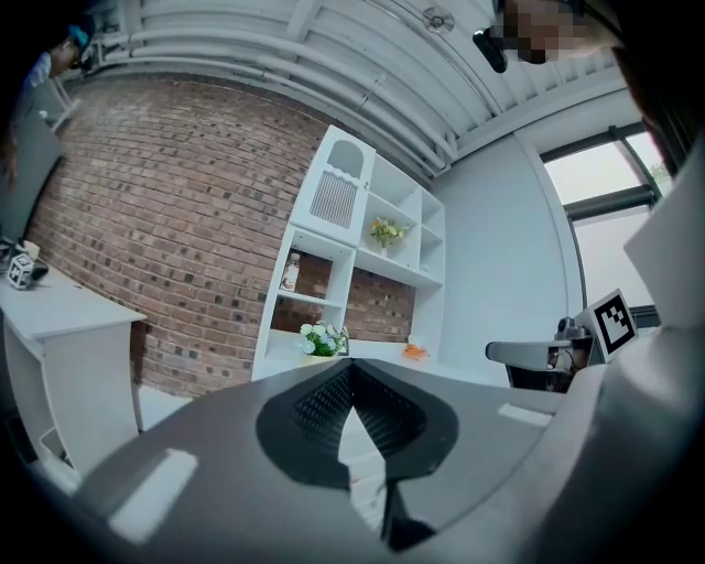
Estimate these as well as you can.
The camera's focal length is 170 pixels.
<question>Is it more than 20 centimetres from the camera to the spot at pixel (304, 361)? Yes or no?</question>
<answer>yes</answer>
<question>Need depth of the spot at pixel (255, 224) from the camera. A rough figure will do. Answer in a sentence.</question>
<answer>The estimated depth of the spot at pixel (255, 224) from the camera is 79 centimetres.</answer>
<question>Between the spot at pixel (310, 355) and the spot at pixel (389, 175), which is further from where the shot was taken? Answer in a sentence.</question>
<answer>Comparing how far the spot at pixel (389, 175) and the spot at pixel (310, 355) are from the camera, the farther is the spot at pixel (389, 175).</answer>
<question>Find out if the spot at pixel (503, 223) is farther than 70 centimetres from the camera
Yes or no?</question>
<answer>yes</answer>
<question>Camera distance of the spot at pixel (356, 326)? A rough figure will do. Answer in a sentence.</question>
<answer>The spot at pixel (356, 326) has a depth from the camera of 104 centimetres.</answer>
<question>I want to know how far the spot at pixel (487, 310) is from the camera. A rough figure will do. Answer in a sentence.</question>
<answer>The camera sees the spot at pixel (487, 310) at a depth of 100 centimetres.</answer>
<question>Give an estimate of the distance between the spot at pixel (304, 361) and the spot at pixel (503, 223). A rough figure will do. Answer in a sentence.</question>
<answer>A straight line from the spot at pixel (304, 361) to the spot at pixel (503, 223) would be 160 centimetres long.</answer>
